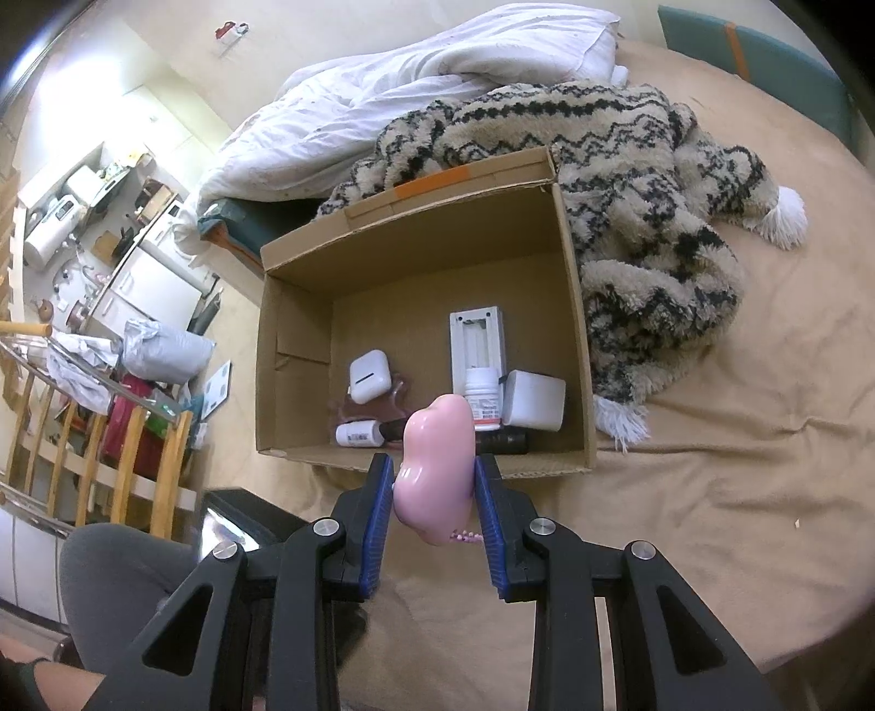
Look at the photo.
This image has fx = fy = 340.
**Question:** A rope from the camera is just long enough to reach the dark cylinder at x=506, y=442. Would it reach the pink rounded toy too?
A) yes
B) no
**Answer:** A

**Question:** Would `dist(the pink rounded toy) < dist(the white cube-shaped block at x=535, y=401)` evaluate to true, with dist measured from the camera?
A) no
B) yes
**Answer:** B

